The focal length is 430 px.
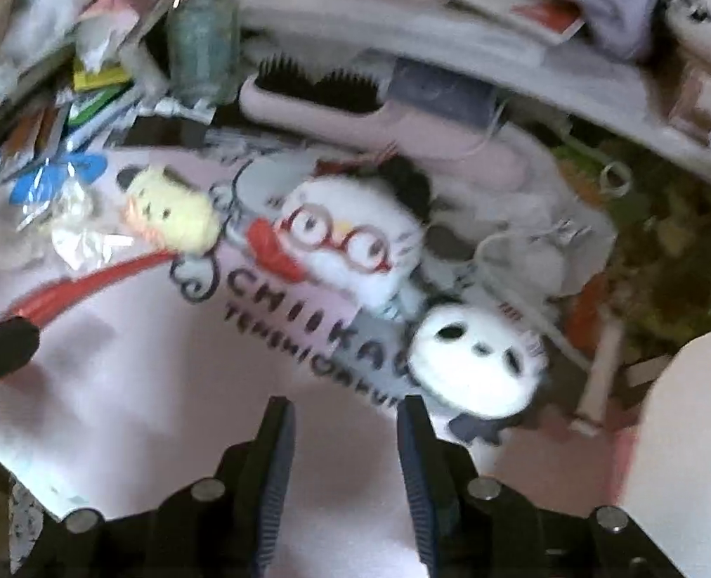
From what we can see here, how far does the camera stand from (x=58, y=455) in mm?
143

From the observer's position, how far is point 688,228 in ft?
0.876

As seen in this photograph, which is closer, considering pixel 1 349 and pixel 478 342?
pixel 1 349

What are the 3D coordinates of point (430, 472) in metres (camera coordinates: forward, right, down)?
(0.084, 0.016, 0.039)

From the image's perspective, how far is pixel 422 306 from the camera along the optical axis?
0.704 feet

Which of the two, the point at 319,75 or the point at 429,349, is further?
the point at 319,75

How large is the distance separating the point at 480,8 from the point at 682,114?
0.148 m

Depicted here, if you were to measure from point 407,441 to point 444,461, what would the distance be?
0.051 ft

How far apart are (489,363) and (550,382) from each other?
5.8 cm

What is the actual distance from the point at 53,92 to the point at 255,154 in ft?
0.627

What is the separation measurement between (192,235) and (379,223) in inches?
3.42

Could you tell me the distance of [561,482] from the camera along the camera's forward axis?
0.171 meters

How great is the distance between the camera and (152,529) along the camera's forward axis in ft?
0.201

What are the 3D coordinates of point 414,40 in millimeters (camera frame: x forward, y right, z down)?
(242, 39, -160)

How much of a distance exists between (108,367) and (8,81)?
8.21 inches

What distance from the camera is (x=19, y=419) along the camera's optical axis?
146mm

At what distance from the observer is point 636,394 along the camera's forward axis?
0.667ft

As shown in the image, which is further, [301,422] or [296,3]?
[296,3]

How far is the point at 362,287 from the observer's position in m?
0.193

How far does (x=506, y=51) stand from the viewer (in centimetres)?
22.2

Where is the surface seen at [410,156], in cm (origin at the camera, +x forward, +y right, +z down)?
(25.0, 3.3, -8.0)

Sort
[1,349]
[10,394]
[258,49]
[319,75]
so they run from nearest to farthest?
[1,349], [10,394], [319,75], [258,49]

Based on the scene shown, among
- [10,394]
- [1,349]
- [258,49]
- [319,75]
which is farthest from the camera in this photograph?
[258,49]
